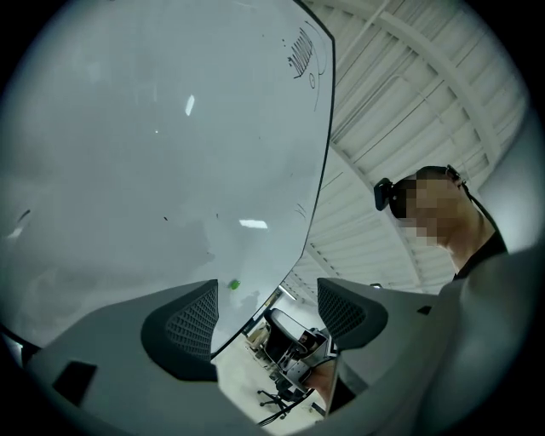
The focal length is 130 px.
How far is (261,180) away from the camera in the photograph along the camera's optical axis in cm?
22.9

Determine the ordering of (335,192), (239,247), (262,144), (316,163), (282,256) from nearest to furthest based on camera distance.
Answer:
(262,144) < (239,247) < (316,163) < (282,256) < (335,192)

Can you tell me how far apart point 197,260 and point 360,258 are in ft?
8.847

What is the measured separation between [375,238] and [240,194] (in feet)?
7.349

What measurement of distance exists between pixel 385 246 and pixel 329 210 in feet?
3.535

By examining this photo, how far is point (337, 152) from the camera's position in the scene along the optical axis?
129.3 cm

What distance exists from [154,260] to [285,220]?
335 mm

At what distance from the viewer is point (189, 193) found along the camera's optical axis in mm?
133

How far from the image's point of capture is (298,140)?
0.267 metres

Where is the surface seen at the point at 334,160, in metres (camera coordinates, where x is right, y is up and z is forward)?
(0.727, 0.637, 1.325)

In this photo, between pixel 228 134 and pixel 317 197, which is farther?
pixel 317 197

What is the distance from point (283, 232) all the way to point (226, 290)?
243 mm

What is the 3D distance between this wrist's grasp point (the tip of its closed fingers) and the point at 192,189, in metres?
0.132

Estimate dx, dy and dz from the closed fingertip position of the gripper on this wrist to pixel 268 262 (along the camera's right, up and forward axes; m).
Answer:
(-0.016, -0.112, 0.326)

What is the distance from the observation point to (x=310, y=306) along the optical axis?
405.3 centimetres

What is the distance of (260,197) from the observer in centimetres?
24.6

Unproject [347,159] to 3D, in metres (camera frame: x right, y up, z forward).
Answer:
(0.911, 0.667, 1.322)

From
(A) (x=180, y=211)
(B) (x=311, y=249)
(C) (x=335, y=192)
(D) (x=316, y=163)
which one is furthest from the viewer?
(B) (x=311, y=249)

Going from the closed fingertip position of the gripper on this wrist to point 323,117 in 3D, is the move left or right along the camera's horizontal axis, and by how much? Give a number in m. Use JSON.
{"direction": "right", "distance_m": 0.149}

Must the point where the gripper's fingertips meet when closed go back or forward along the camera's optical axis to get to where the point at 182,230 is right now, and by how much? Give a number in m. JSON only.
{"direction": "forward", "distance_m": 0.033}

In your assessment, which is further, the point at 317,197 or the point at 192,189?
the point at 317,197

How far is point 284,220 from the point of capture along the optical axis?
1.273 ft

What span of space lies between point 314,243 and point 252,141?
2.820 m

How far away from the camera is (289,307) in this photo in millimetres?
4454

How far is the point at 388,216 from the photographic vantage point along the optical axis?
4.031ft

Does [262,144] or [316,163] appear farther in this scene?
[316,163]

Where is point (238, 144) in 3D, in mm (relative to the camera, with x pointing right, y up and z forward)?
(-44, 96, 157)
